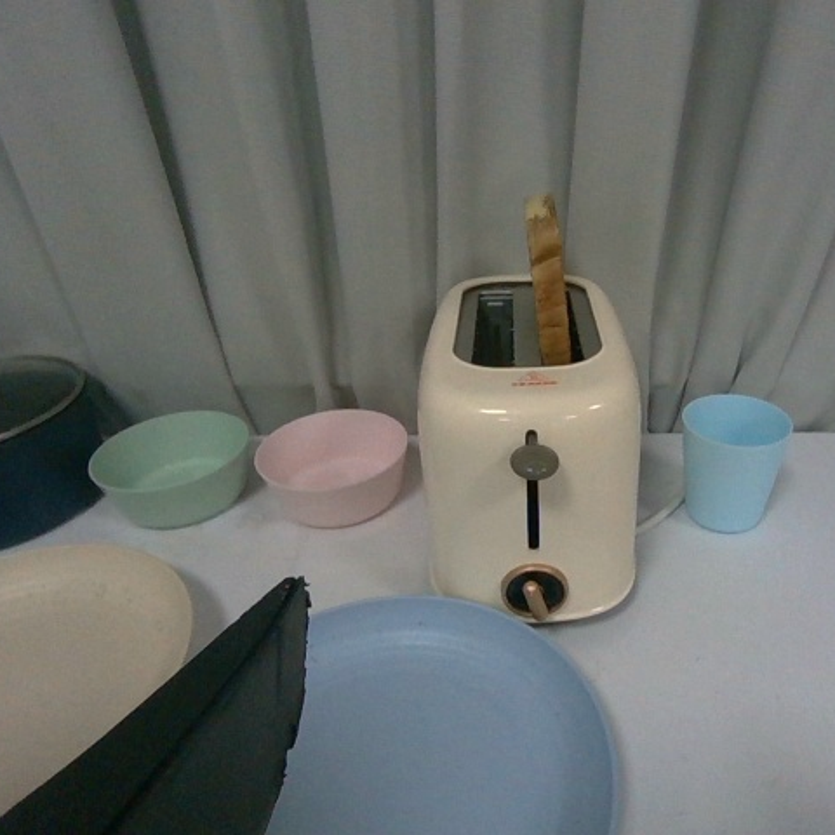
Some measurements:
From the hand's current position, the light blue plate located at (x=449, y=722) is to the left.
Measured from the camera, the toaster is three hundred fifty-eight millimetres away.
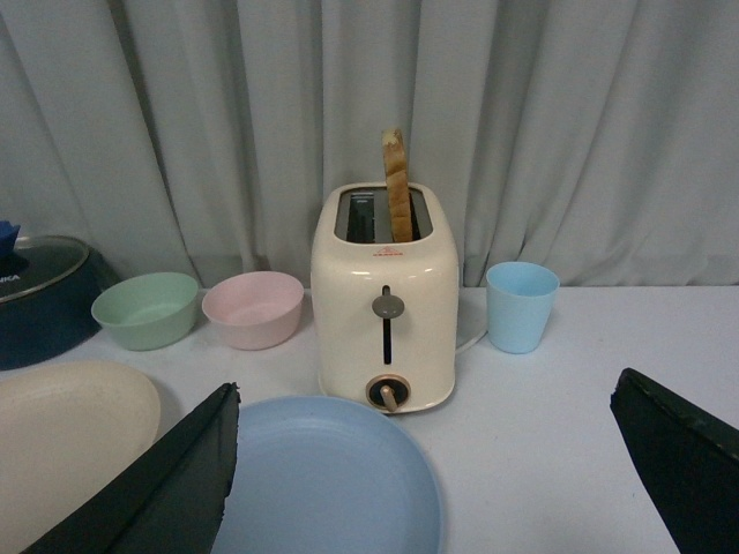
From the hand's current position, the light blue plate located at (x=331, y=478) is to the left.
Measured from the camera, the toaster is three hundred fifty-eight millimetres away.
